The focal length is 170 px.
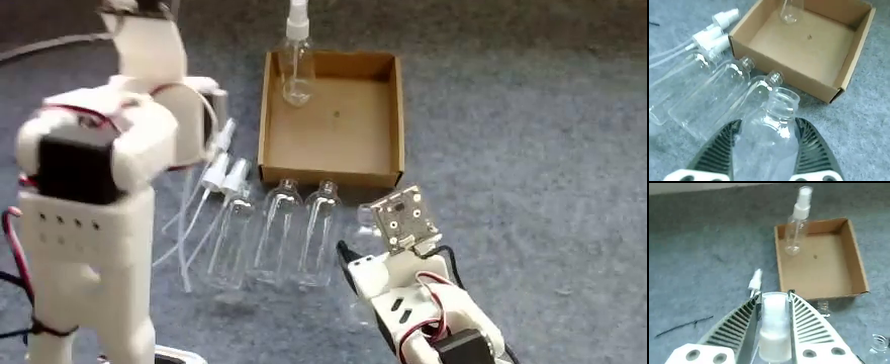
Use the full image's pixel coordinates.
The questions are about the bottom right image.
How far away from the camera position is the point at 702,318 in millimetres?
325

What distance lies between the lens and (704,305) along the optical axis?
1.093 feet

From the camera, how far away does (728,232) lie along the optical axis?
0.385 m

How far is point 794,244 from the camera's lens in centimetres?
33.1

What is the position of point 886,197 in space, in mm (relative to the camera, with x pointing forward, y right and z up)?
(408, 281, 183)

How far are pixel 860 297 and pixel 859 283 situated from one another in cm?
3.8

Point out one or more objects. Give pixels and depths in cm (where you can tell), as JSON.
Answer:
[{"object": "cardboard box", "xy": [822, 294]}, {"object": "grey carpet", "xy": [706, 239], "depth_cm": 38.0}]

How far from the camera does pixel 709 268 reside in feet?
1.175

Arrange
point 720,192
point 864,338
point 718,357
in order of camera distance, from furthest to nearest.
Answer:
point 720,192 > point 864,338 > point 718,357

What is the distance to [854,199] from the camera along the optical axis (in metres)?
0.406

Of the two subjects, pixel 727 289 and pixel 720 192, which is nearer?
pixel 727 289

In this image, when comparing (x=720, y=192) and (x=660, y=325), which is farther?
(x=720, y=192)

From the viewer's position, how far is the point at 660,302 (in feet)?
1.105

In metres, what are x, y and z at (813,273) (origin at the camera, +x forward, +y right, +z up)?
(0.349, 0.090, -0.001)

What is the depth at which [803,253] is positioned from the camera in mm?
364

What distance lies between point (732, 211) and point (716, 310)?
0.228 metres

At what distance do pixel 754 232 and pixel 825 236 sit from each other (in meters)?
0.156

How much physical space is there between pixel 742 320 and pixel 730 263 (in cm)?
26.9
